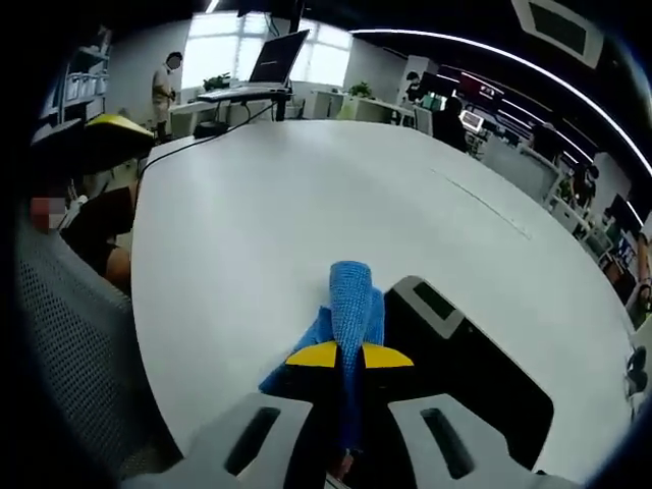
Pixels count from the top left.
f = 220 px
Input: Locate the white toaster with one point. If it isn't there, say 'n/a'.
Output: n/a
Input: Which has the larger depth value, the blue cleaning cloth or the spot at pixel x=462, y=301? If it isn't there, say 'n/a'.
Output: Farther: the spot at pixel x=462, y=301
